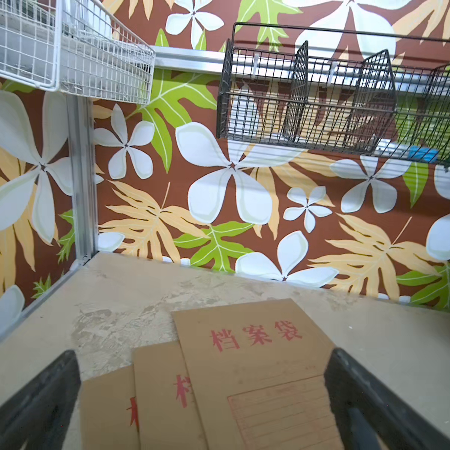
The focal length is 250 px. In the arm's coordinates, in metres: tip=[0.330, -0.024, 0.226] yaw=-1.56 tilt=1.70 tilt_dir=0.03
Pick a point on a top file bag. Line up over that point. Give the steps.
Top file bag: at (258, 374)
Where the gripper would land: below the image
Error right in the image ≈ 0.096 m
Error up in the image ≈ 0.181 m
Image right, in the arm's axes = (cos(yaw), sin(yaw)) = (cos(-1.56), sin(-1.56)) = (0.011, -1.000)
Image up, in the arm's axes = (-sin(yaw), cos(yaw)) = (1.000, 0.011)
Move = error right * image right + error up * image up = 0.096 * (0.011, -1.000) + 0.181 * (1.000, 0.011) = (0.182, -0.094) m
New position = tip + move = (0.330, -0.024) + (0.182, -0.094) = (0.512, -0.118) m
Length of the move = sqrt(0.182^2 + (-0.094)^2) = 0.205 m
Lined up to begin with (within 0.02 m)? 0.205 >= 0.02, so no
